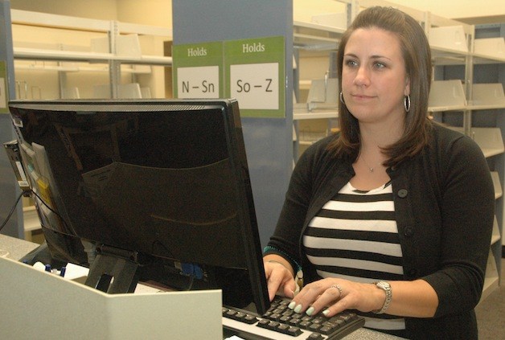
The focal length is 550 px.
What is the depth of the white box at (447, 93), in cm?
377.1
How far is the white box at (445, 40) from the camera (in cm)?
358.6
